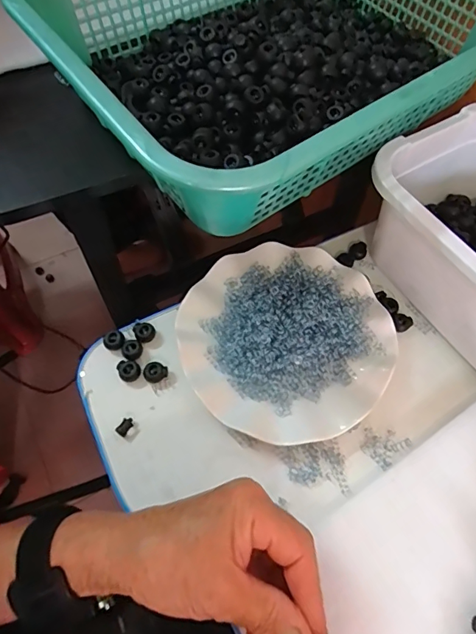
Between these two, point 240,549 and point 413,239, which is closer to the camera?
point 240,549

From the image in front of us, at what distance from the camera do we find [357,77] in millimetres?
363

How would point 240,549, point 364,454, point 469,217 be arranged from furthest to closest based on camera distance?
1. point 469,217
2. point 364,454
3. point 240,549

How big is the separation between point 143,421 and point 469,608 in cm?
26.9

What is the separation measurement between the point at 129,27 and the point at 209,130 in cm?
17.5

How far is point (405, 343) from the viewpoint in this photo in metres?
0.421

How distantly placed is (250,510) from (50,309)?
1.092 metres

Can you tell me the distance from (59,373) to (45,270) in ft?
0.913

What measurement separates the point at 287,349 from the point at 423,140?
223 mm

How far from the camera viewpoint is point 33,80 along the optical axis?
1.445 feet

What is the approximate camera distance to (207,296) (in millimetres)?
420

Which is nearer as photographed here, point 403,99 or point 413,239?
point 403,99

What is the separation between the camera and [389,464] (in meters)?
0.371

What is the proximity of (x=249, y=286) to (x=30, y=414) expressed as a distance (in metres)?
0.744

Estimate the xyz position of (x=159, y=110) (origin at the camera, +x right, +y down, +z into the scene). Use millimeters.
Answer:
(-64, -169, 360)

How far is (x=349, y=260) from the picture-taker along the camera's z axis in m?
0.460

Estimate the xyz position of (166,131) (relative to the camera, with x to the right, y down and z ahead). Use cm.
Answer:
(-5.7, -14.9, 35.5)

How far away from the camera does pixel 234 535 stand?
10.46 inches

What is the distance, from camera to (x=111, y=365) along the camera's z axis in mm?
408

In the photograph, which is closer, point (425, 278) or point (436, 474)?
point (436, 474)

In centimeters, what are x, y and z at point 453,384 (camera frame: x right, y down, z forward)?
(19.5, 6.0, 40.6)

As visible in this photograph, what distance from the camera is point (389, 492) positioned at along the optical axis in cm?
35.8

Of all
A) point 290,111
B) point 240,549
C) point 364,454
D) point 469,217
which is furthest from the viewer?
point 469,217
